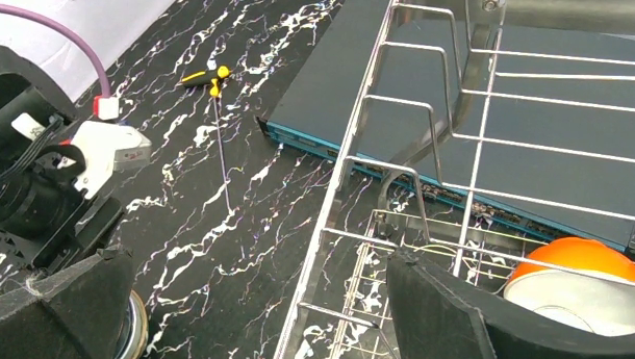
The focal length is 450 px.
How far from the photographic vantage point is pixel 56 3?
0.672 m

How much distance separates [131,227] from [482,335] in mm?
618

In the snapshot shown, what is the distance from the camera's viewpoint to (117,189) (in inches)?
25.90

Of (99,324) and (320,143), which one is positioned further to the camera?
(320,143)

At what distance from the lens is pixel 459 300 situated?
0.096 metres

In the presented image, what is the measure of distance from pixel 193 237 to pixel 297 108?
22.8cm

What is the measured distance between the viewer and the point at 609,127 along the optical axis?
1.812ft

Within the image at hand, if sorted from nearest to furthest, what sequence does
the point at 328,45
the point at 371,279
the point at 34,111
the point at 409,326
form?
1. the point at 409,326
2. the point at 34,111
3. the point at 371,279
4. the point at 328,45

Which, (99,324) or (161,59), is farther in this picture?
(161,59)

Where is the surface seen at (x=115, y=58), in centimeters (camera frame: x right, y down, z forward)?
(-37.0, -22.0, 80.3)

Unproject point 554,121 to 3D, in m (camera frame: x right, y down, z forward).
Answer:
(0.282, -0.069, 0.567)

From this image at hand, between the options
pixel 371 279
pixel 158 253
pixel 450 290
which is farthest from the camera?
pixel 158 253

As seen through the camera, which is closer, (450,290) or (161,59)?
(450,290)

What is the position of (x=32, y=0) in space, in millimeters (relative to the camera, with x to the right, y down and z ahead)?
(-420, -265, 641)

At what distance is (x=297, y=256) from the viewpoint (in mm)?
571

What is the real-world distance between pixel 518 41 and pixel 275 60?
35.4 cm

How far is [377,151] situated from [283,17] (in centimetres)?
34.6

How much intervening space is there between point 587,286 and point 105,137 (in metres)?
0.467

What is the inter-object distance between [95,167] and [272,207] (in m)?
0.269

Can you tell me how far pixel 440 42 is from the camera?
2.142 feet

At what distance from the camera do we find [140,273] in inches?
23.09

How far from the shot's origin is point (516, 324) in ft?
0.273

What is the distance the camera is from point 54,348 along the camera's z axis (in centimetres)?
9.2
